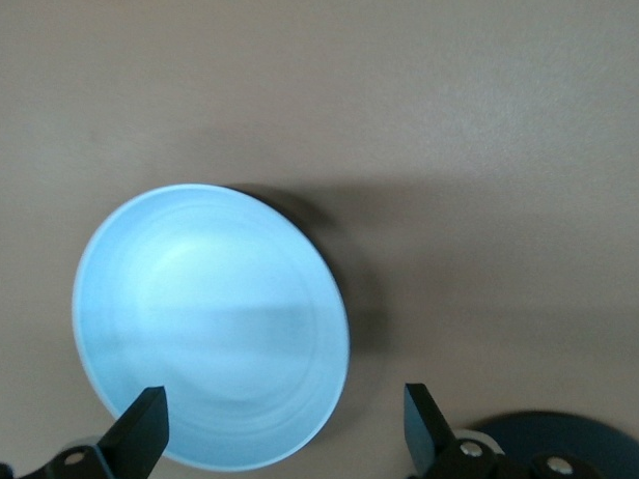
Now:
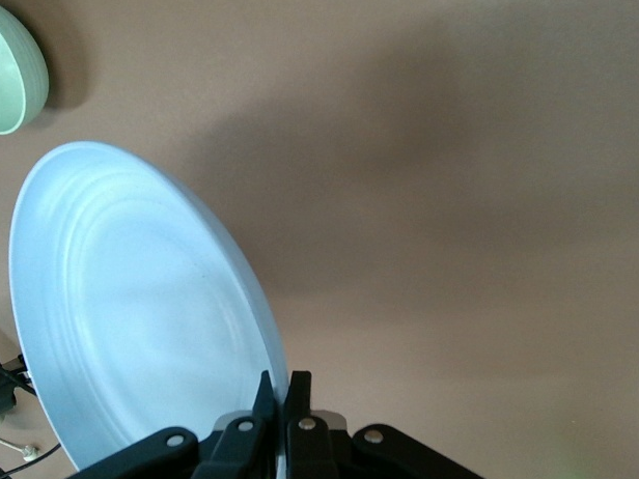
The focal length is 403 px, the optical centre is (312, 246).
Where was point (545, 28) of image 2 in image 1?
[160, 173]
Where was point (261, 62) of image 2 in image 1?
out of view
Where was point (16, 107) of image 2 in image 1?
out of view
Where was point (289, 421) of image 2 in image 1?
on the gripper
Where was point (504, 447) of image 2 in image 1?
out of view
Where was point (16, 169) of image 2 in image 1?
out of view
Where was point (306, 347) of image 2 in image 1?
out of view
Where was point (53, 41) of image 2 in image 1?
out of view
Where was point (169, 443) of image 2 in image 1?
on the gripper
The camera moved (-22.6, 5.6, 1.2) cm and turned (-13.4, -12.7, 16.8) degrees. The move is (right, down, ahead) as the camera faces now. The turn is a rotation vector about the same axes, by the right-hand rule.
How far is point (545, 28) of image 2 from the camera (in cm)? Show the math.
In image 1: (160, 173)
Lens distortion: small
Without the rotation = (160, 173) rotated by (13.4, 12.7, -16.8) degrees = (221, 114)
Disparity in x = 221 - 545 = -324 px
Pixels from centre = 221 - 312 = -91 px
Depth = (focal length · move right - pixels from centre · move ahead) / disparity = (403 · (-22.6) - (-91) · 1.2) / (-324) = (-9107.8 - (-109.2)) / (-324) = -8998.6 / (-324) = 27.8 cm
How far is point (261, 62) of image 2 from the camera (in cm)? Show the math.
In image 1: out of view, so can't triangulate
Estimated depth ≈ 35.3 cm
